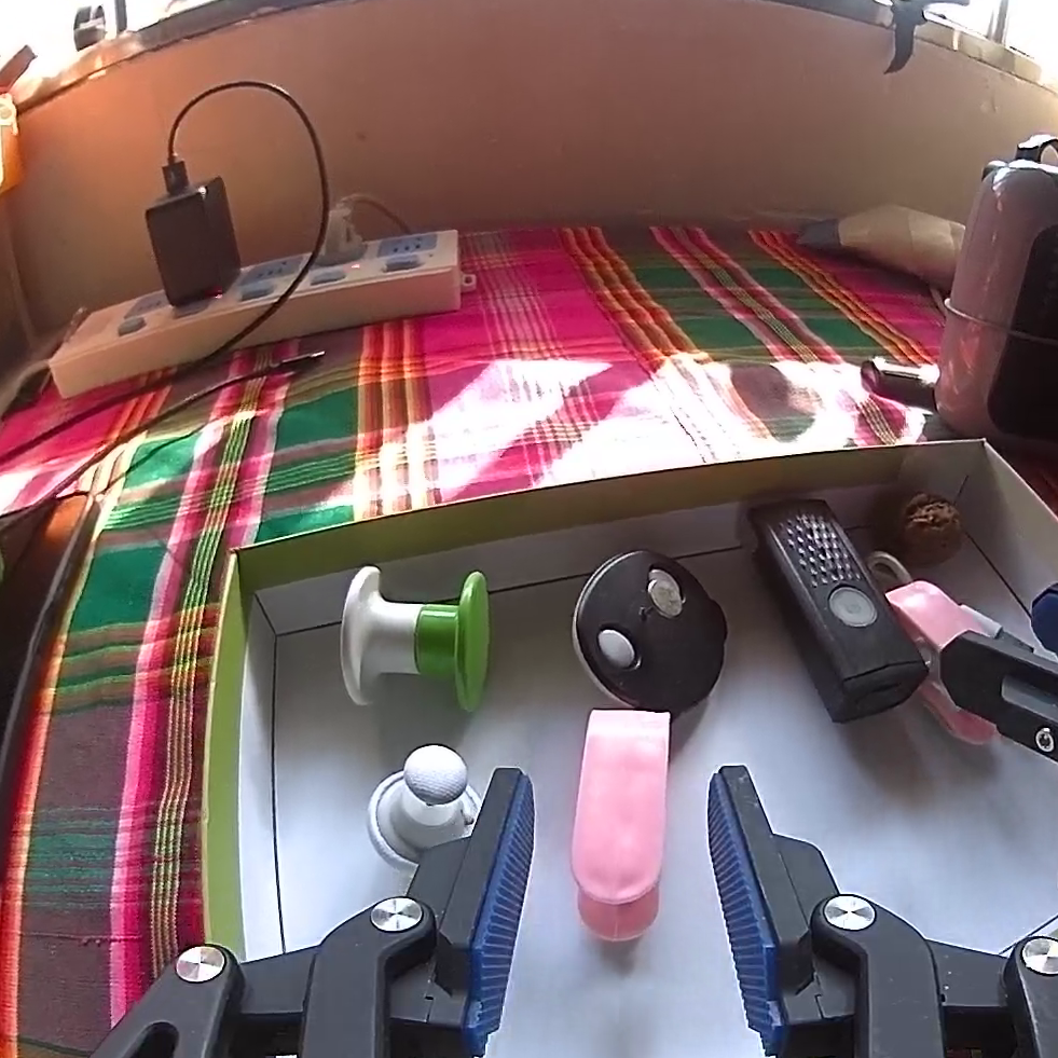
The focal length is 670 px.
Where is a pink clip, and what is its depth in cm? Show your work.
Position in the image: (620, 824)
Endpoints: (574, 822), (665, 831)
Size in the image = sqrt((665 - 574)^2 + (831 - 822)^2) = 91 px
True size: about 1.8 cm
Distance = focal length * true size / size in the image = 670 * 1.8 / 91 = 13.3 cm
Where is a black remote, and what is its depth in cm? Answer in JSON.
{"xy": [836, 608], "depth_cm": 16.6}
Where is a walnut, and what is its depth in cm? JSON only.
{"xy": [928, 524], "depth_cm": 19.1}
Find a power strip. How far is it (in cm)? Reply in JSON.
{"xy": [255, 294], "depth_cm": 28.4}
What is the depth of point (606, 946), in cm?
13.1
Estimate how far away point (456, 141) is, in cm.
36.9
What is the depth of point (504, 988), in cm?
8.1
